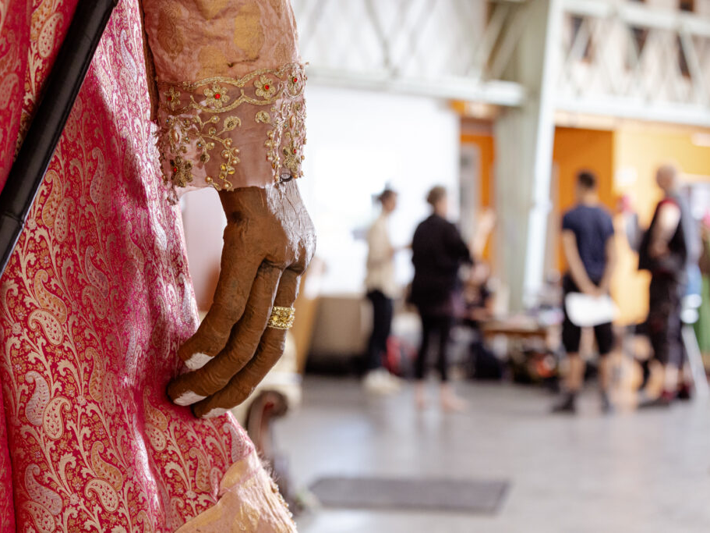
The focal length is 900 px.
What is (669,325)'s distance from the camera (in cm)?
667

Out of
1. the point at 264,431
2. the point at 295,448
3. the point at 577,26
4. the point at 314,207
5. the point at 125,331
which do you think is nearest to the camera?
the point at 125,331

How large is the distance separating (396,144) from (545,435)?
6.16 m

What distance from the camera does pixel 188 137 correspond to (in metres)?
0.79

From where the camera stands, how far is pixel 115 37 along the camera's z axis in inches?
33.0

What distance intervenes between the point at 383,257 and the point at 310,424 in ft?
7.14

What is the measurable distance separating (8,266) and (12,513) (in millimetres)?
204

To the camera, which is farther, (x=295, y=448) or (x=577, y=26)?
(x=577, y=26)

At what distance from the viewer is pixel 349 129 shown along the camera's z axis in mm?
10555

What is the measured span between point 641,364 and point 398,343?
7.69 ft

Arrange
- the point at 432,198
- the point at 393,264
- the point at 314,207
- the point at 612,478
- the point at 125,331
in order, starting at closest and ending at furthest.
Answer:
the point at 125,331
the point at 612,478
the point at 432,198
the point at 393,264
the point at 314,207

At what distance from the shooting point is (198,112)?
2.59 feet

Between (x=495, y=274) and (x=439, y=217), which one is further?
(x=495, y=274)

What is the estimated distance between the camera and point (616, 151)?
553 inches

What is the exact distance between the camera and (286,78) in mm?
815

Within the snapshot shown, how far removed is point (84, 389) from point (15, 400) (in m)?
0.05

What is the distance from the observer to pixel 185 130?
0.79m

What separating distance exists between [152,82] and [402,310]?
32.9 ft

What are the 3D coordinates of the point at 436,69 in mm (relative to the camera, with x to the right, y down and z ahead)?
(1032, -2502, 11512)

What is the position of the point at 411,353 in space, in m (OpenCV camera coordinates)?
(0.55, 0.85, 8.78)

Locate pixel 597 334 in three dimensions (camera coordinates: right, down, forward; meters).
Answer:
(1.73, 0.48, 6.46)

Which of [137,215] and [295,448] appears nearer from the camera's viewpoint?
[137,215]

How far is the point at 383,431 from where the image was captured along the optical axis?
18.7 feet
